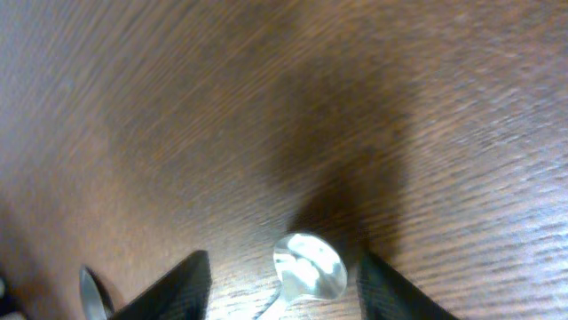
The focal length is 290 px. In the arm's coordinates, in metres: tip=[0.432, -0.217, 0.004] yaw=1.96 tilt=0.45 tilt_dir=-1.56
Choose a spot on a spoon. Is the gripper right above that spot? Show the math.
Spoon: pixel (308, 263)
Spot straight below the gripper: (284, 260)
Error right in the image ≈ 0.009 m
Error up in the image ≈ 0.003 m
Image right, in the arm's axes = (cos(yaw), sin(yaw)) = (cos(1.96), sin(1.96)) = (-0.379, 0.925)
Image up, in the arm's axes = (-sin(yaw), cos(yaw)) = (-0.925, -0.379)
Move = error right * image right + error up * image up = 0.009 * (-0.379, 0.925) + 0.003 * (-0.925, -0.379) = (-0.006, 0.007) m
Goal = tip + move = (0.432, -0.217) + (-0.006, 0.007) = (0.426, -0.210) m
Distance to move = sqrt((-0.006)^2 + 0.007^2) = 0.009 m
Lined up (within 0.02 m)? 0.009 < 0.02, so yes
